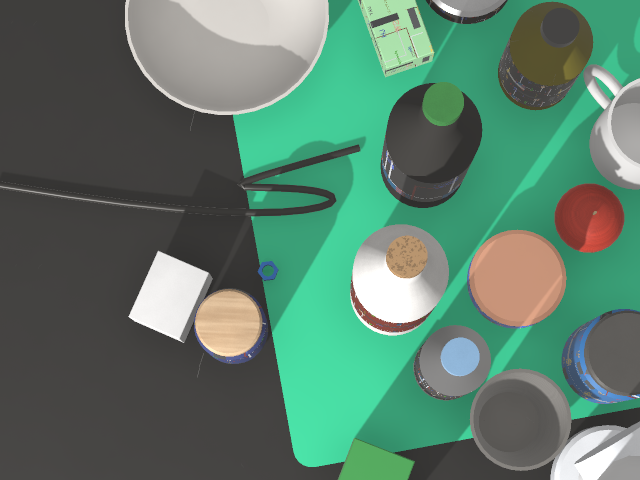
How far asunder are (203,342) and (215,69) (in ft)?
0.877

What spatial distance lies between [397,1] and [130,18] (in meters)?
0.237

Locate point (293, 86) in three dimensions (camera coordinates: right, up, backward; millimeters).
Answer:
(-23, 135, -1622)

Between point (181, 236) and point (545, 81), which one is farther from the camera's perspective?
point (181, 236)

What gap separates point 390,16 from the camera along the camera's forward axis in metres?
1.635

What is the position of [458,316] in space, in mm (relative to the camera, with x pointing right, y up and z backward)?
(123, -68, -1643)

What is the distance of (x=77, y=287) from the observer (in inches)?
64.91

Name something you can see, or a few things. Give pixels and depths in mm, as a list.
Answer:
- bottle (452, 363): 1457 mm
- cup (520, 419): 1628 mm

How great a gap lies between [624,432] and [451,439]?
8.74 inches

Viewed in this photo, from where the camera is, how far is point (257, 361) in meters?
1.640

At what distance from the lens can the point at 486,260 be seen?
161.4 cm

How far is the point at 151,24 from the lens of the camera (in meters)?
1.658

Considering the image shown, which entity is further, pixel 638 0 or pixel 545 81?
pixel 638 0

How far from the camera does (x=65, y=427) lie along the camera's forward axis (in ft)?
5.361

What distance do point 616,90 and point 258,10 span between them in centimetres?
33.4

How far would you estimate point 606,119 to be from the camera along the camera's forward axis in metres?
1.562

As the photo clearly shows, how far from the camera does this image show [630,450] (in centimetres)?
140.3
